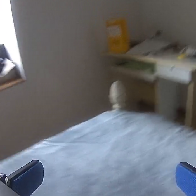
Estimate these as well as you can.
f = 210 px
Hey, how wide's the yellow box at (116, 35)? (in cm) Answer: About 18.0 centimeters across.
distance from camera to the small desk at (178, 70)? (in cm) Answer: 133.7 centimeters from the camera.
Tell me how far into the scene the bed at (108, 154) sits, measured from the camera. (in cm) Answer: Estimated at 83.9 centimeters.
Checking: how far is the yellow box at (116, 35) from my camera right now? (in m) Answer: 1.618 meters, roughly.
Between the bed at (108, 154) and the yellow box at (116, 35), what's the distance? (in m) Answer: 1.117 meters or so.
